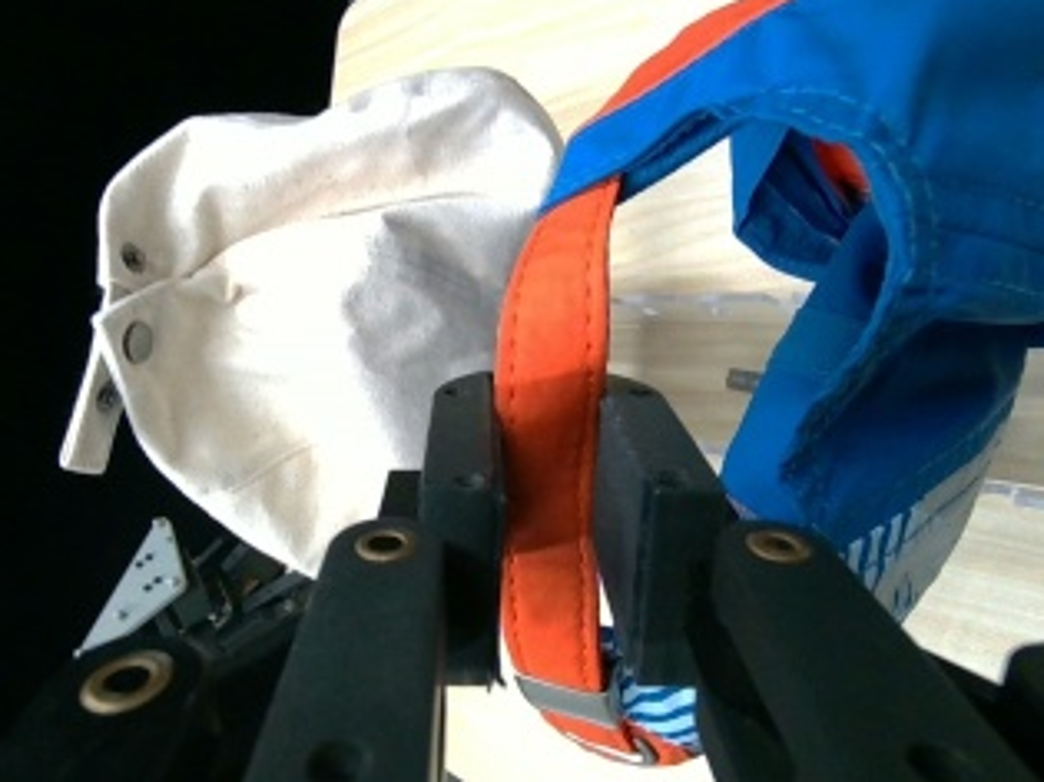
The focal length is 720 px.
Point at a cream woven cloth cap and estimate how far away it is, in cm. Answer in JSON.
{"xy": [313, 236], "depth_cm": 21.9}
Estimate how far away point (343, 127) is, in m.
0.220
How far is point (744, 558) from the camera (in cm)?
6.7
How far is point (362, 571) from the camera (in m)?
0.067
